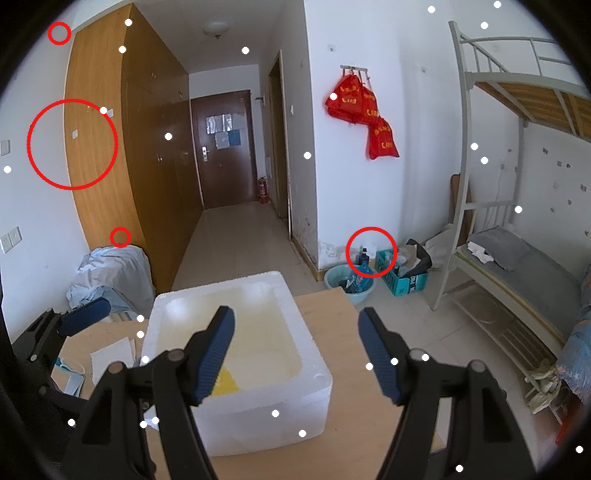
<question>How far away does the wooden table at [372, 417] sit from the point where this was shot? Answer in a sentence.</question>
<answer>The distance from the camera to the wooden table at [372, 417] is 0.24 m.</answer>
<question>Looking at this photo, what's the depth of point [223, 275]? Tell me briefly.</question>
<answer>Along the camera's viewing axis, point [223, 275] is 1.94 m out.</answer>
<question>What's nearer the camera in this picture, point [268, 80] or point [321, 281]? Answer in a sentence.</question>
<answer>Between point [268, 80] and point [321, 281], the one more in the foreground is point [321, 281].</answer>
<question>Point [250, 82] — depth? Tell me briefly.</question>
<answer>The depth at point [250, 82] is 2.98 m.</answer>
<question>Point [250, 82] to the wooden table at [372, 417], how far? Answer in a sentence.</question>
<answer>The estimated distance from the wooden table at [372, 417] to point [250, 82] is 4.21 m.</answer>
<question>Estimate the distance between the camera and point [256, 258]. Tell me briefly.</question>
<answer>Point [256, 258] is at a depth of 2.17 m.</answer>
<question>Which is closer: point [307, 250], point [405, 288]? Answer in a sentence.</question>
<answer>Point [307, 250] and point [405, 288] differ in depth, and the closer of them is point [405, 288].</answer>
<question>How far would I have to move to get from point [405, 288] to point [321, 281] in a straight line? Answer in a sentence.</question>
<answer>A string stretched from point [405, 288] to point [321, 281] would measure 0.66 m.</answer>
